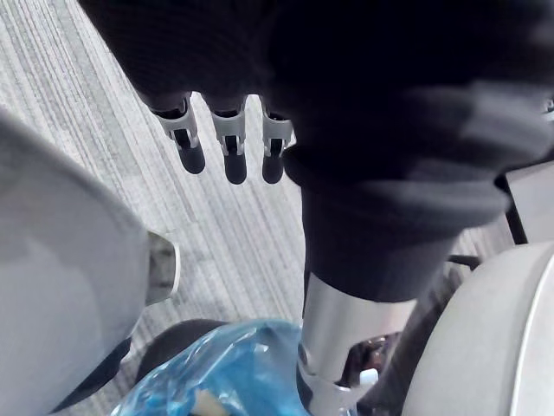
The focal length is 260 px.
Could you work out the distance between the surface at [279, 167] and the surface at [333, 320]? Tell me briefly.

Roughly 10.0 centimetres.

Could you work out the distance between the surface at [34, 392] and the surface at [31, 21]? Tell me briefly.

Roughly 54.3 centimetres.

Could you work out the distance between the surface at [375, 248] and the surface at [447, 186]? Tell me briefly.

Roughly 2.0 centimetres.

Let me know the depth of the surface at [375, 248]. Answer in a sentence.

I'd estimate 6.0 centimetres.

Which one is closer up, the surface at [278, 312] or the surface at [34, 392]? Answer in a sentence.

The surface at [34, 392] is the nearer one.

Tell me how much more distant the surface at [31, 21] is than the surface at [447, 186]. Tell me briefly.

Something like 35.0 centimetres.

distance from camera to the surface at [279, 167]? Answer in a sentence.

The depth is 15.4 centimetres.

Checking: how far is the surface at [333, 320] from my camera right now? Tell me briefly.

Approximately 7.4 centimetres.

